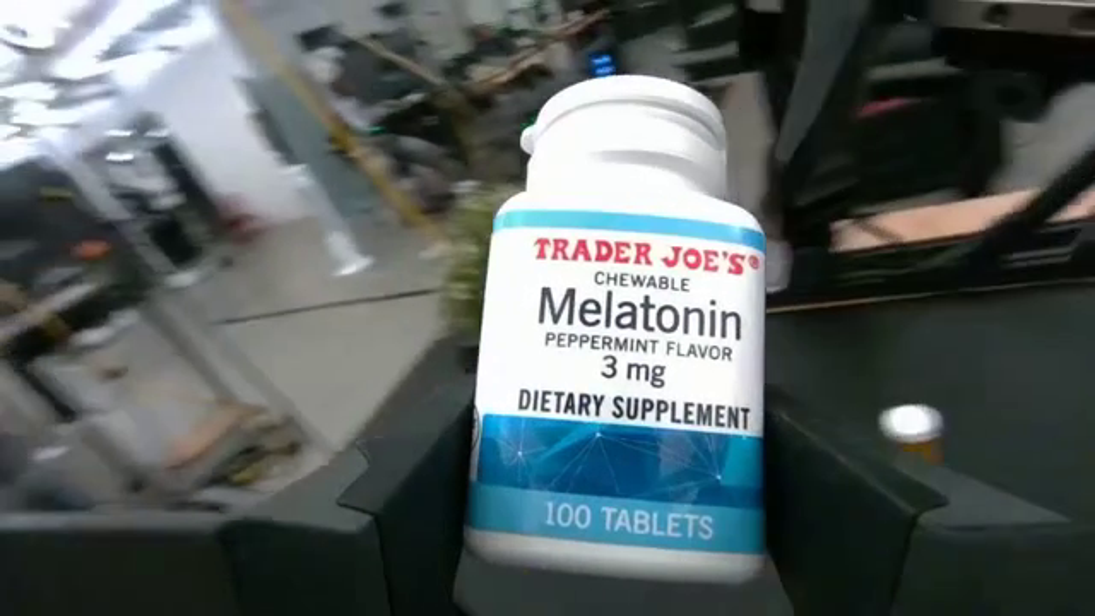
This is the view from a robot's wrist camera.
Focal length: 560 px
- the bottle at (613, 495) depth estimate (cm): 7.8
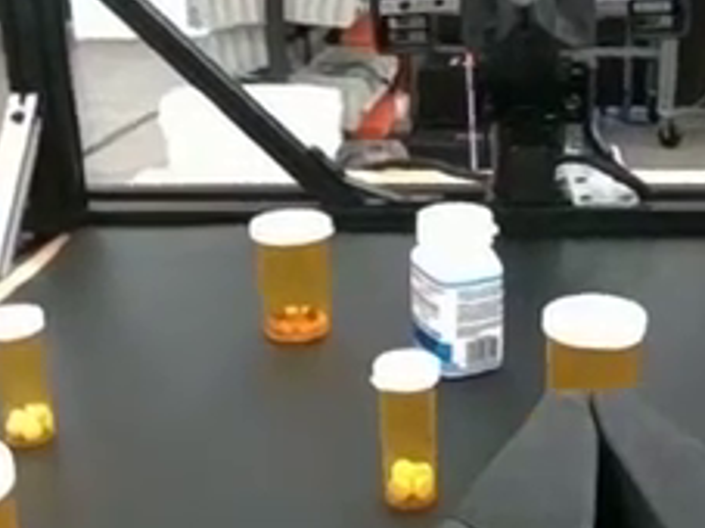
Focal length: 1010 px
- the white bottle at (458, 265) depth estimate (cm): 51.4
